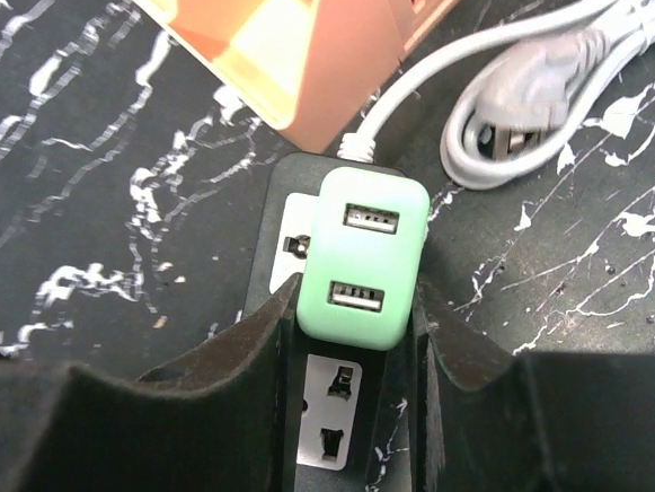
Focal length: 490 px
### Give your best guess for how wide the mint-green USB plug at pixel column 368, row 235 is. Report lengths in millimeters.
28 millimeters

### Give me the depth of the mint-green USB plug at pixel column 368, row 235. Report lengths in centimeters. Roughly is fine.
Roughly 12 centimeters from the viewpoint.

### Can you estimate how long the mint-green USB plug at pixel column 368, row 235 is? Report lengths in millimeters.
45 millimeters, roughly.

